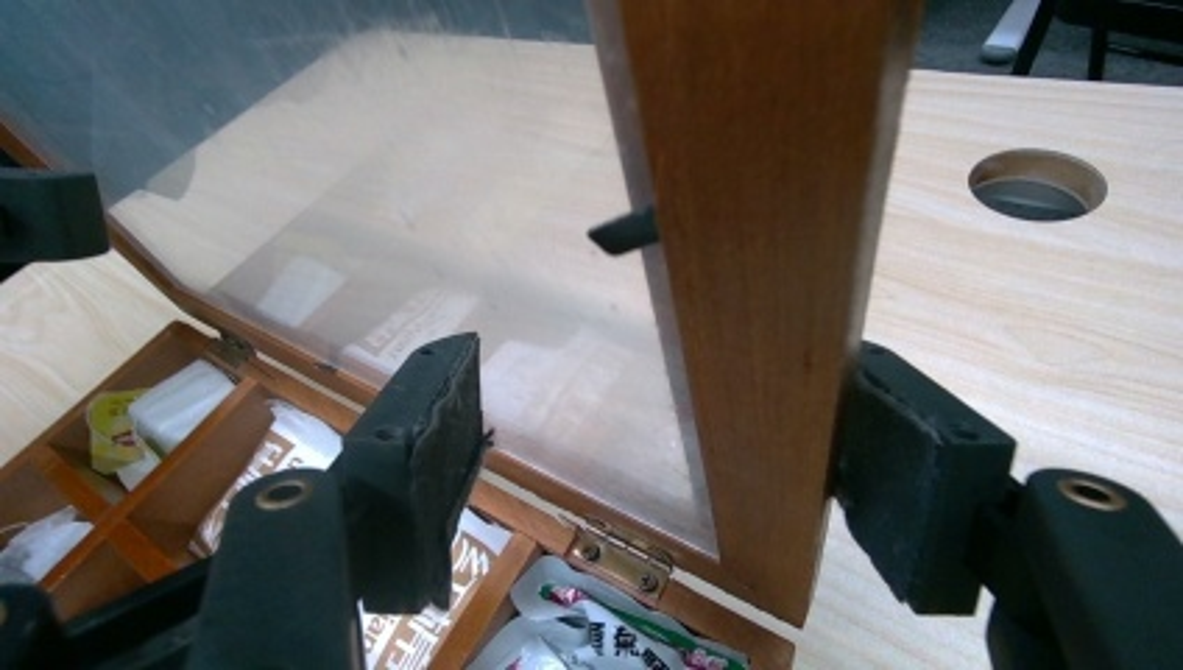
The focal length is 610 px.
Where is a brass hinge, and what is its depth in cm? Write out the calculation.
Position in the image: (609, 554)
Edges: (576, 537), (666, 582)
Apparent size = √((666 - 576)² + (582 - 537)²) = 101 px
Actual size ≈ 2.4 cm
Distance from the camera = focal length · actual size / apparent size = 610 · 2.4 / 101 = 14.5 cm
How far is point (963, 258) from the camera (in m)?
0.246
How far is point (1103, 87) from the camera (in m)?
0.293
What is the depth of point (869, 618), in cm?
17.3
